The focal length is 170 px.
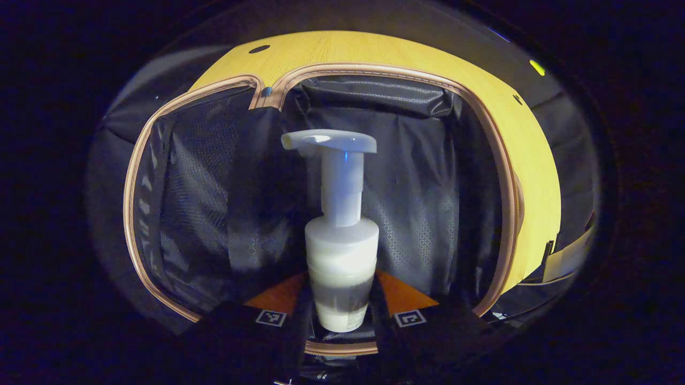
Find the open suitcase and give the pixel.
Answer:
(505, 176)

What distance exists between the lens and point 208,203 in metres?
0.116

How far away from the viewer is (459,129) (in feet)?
0.530

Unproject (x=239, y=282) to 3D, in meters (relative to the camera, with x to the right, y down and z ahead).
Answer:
(-0.086, 0.078, 0.103)

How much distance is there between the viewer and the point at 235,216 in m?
0.113

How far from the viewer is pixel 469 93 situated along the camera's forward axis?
11.9 centimetres

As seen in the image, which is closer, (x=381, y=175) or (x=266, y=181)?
(x=266, y=181)

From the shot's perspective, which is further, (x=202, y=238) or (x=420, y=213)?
(x=420, y=213)

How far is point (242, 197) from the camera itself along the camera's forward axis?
0.115 metres

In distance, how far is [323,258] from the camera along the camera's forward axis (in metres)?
0.082

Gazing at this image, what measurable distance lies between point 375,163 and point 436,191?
0.077 meters

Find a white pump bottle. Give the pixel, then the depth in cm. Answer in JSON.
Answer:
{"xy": [341, 251], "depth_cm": 7.9}

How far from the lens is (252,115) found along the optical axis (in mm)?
120

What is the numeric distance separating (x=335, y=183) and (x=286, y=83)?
0.140 metres

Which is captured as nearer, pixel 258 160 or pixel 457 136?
pixel 258 160

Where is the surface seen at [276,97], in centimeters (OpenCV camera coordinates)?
(-6.4, -10.3, 12.4)

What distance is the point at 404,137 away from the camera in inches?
7.01

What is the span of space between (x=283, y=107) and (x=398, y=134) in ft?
0.411

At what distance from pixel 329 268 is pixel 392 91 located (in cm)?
19.4
